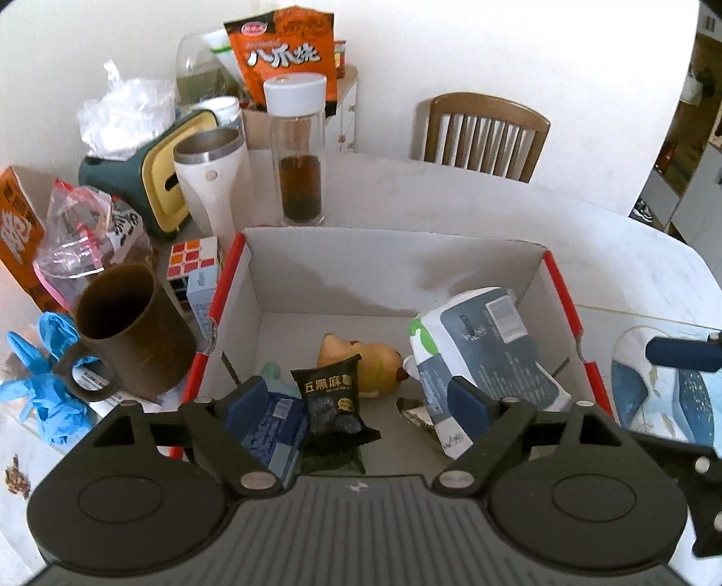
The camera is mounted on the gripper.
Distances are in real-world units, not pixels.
[request] Estimate the distance that separates the point at column 207, row 221 and the point at column 481, row 262. Round it.
[reply] 29 cm
[request] I want to know how far the point at column 528, row 339 is from the camera. Round it.
[reply] 20 cm
[request] Quick one: depth of the point at column 199, row 58? Round it.
[reply] 48 cm
[request] What's farther from the viewpoint: the point at column 394, row 189 or the point at column 205, row 295?
[reply] The point at column 394, row 189
